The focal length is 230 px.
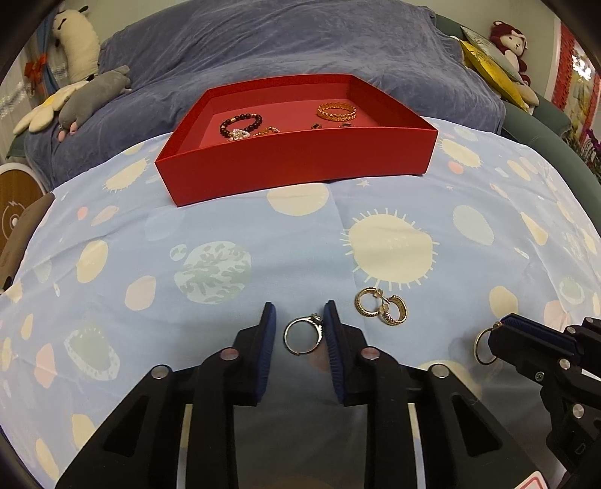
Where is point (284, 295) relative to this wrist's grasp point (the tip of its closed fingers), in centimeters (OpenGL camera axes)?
(-1.0, 1.1, -0.2)

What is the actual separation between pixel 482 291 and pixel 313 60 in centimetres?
84.7

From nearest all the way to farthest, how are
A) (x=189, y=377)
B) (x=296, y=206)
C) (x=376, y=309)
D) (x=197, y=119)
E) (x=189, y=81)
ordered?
(x=189, y=377)
(x=376, y=309)
(x=296, y=206)
(x=197, y=119)
(x=189, y=81)

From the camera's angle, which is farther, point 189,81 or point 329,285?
point 189,81

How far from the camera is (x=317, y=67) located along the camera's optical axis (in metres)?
0.571

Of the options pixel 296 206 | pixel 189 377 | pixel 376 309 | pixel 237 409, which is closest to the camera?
pixel 189 377

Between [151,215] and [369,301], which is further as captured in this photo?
[151,215]

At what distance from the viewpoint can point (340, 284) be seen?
136 millimetres

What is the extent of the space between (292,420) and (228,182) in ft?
0.554

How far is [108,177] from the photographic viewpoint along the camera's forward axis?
0.226m

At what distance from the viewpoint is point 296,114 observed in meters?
0.288

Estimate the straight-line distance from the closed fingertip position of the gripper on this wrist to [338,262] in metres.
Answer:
0.039

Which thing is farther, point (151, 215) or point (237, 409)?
point (151, 215)

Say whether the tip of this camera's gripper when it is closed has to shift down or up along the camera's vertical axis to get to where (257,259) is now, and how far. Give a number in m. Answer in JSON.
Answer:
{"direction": "up", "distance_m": 0.031}

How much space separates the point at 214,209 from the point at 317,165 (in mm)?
89

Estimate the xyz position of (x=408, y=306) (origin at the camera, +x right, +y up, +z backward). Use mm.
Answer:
(64, -31, -126)

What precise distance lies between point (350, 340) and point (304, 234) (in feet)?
0.281

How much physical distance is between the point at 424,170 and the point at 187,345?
9.44 inches

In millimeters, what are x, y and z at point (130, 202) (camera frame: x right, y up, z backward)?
(-177, 52, -189)

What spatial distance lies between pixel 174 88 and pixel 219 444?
0.909 meters

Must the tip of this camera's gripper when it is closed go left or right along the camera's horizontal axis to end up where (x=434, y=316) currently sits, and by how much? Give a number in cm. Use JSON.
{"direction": "right", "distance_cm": 8.1}

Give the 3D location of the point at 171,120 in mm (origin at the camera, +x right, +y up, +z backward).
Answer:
(-422, 428, -575)

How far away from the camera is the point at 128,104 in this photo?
1.730ft

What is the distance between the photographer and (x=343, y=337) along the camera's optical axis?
90 mm

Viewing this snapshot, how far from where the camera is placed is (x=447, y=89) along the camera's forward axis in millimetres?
596

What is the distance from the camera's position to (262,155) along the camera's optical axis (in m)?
0.161

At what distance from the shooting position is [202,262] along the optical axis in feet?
0.477
